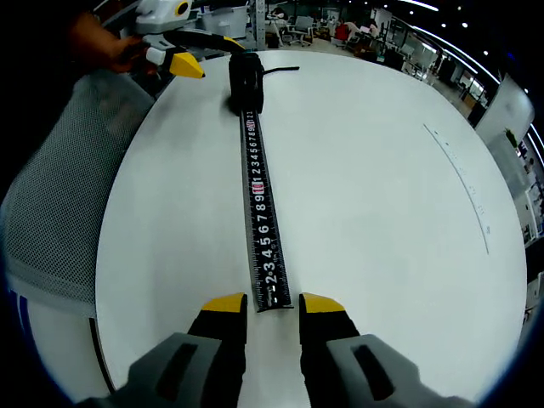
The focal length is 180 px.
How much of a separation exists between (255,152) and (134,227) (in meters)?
0.16

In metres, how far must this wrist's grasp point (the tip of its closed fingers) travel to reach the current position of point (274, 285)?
0.01

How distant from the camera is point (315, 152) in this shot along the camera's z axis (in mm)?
195

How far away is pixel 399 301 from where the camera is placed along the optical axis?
0.12 meters

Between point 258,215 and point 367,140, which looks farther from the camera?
point 367,140

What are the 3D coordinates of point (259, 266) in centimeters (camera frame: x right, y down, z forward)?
(-1.1, 4.1, 12.6)

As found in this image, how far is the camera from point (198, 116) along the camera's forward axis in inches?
9.28

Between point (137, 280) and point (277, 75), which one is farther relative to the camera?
point (277, 75)

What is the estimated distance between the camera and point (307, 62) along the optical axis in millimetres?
362

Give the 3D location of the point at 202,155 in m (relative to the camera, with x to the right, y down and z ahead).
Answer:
(-0.086, -0.065, 0.194)

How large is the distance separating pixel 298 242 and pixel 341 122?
0.616 feet

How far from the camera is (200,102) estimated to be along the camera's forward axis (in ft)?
0.85

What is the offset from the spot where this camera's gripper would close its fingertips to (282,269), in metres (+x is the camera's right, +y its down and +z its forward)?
(0.002, -0.019, 0.001)

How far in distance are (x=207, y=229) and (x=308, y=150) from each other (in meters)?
0.14

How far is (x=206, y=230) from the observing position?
15.3cm

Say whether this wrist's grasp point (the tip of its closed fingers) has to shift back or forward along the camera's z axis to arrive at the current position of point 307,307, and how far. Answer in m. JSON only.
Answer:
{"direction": "back", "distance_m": 0.037}

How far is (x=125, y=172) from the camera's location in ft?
0.62

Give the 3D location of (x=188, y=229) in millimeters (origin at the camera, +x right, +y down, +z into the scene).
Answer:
(-81, 17, 153)

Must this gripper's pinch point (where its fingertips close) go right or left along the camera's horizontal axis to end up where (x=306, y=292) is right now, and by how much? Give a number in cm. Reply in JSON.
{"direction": "right", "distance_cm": 1.9}

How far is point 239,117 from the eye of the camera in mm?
228

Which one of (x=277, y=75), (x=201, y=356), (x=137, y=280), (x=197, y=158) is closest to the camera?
(x=201, y=356)

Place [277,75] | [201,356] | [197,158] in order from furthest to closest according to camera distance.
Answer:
[277,75], [197,158], [201,356]

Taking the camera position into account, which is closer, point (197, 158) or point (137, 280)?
point (137, 280)

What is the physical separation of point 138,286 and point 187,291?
0.190ft

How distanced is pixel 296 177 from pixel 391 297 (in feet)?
0.49

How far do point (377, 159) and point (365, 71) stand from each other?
426 mm

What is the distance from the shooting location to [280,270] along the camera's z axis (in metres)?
0.12
